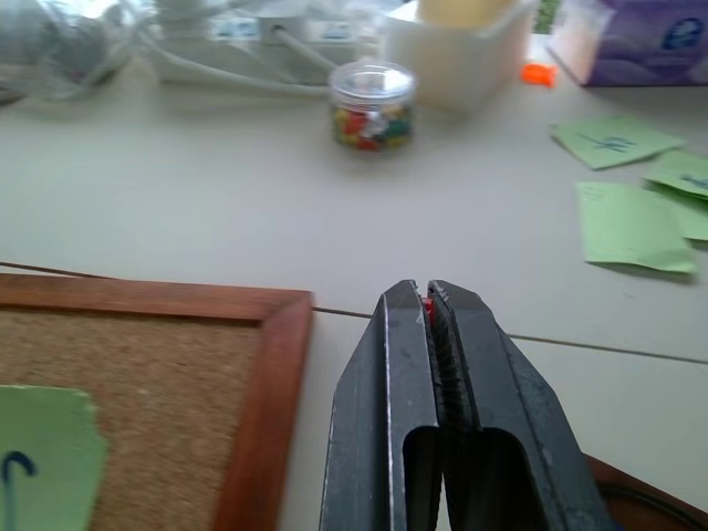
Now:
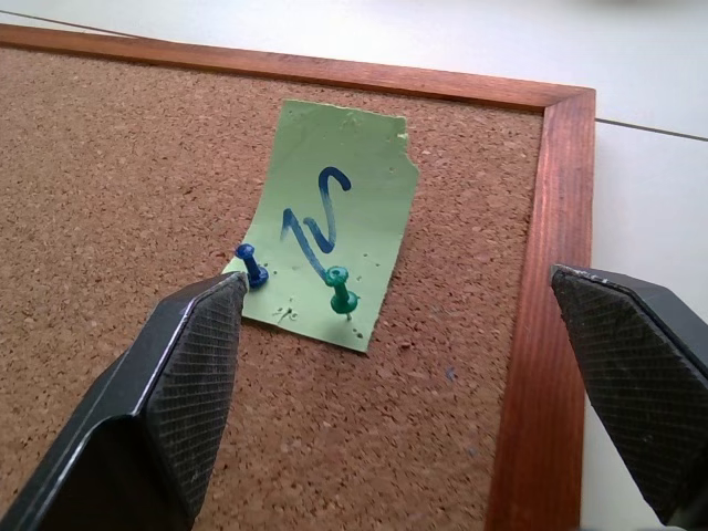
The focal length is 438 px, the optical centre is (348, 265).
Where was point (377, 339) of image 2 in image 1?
out of view
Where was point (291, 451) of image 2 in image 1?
out of view
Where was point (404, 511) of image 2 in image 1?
out of view
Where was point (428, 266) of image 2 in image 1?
out of view
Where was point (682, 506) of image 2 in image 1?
on the gripper
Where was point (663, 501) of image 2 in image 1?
on the gripper
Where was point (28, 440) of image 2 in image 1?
out of view
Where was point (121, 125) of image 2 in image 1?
out of view
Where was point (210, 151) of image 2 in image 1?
out of view
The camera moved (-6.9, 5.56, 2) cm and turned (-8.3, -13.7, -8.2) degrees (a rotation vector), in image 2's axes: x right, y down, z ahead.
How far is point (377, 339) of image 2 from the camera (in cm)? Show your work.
Match in image 1: out of view, so can't triangulate
Depth: about 11.7 cm
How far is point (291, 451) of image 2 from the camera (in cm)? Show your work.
Match in image 1: out of view, so can't triangulate
Depth: about 10.1 cm
